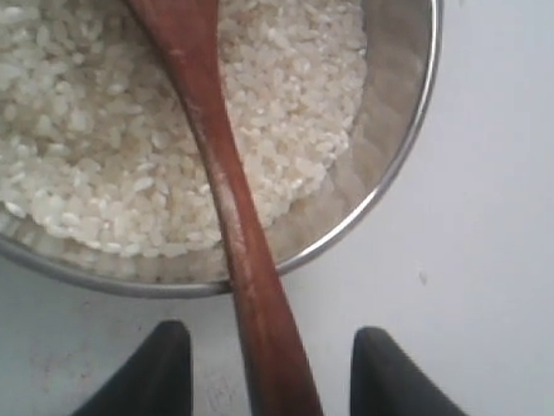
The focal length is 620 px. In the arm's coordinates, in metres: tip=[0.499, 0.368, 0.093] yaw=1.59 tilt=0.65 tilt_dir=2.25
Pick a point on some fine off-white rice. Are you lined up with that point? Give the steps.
Fine off-white rice: at (44, 102)
Going straight down, the gripper lands at: (278, 389)
Offset right in the picture ≈ -0.037 m
Offset up in the picture ≈ 0.058 m
Picture right, in the arm's axes = (cos(yaw), sin(yaw)) = (cos(1.59), sin(1.59)) = (-0.019, 1.000)
Picture up, in the arm's axes = (-sin(yaw), cos(yaw)) = (-1.000, -0.019)
Move = offset right × picture right + offset up × picture up = -0.037 × (-0.019, 1.000) + 0.058 × (-1.000, -0.019) = (-0.057, -0.038) m
New position = tip + move = (0.499, 0.368) + (-0.057, -0.038) = (0.442, 0.330) m
Length of the move = √((-0.057)² + (-0.038)²) = 0.069 m
Lined up (within 0.02 m)? 0.069 ≥ 0.02, so no
